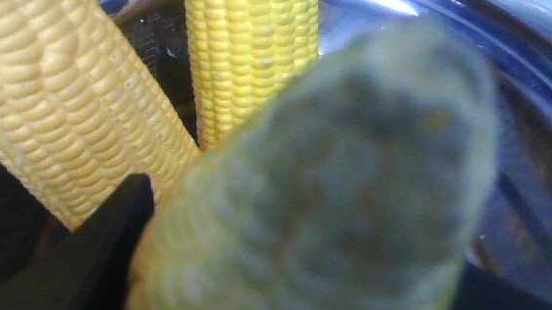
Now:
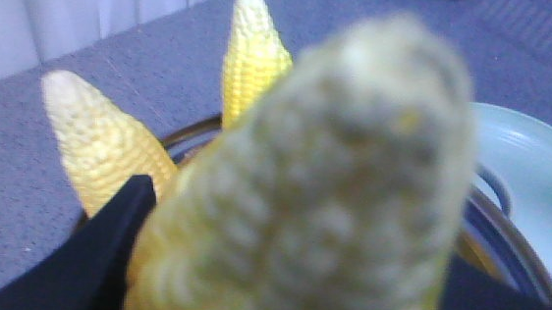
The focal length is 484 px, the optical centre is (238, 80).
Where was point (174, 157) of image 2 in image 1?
[111, 3]
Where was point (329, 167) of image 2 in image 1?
moved
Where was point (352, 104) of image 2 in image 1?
moved
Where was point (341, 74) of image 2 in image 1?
moved
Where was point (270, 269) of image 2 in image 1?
moved
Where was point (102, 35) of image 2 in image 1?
out of view
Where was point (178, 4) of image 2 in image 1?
out of view
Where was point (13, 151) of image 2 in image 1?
out of view
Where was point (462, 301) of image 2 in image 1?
on the gripper
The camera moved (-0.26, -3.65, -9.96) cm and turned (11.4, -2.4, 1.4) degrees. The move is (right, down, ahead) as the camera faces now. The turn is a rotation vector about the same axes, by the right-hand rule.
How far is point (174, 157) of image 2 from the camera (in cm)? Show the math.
Match in image 1: (111, 3)
Lens distortion: small
With the camera's turn undone = (111, 3) rotated by (-11.4, 2.4, -1.4) degrees = (133, 103)
Disparity in y = 103 - 157 = -54 px
Pixels from centre = 103 - 80 = 23 px
Depth = (focal length * move down - pixels from centre * move ahead) / disparity = (484 * (-3.65) - 23 * (-9.96)) / (-54) = (-1766.6 - (-229.08)) / (-54) = -1537.52 / (-54) = 28.5 cm
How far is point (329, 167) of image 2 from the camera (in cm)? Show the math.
Match in image 1: it moved, so can't triangulate
Depth by eye ≈ 5.2 cm
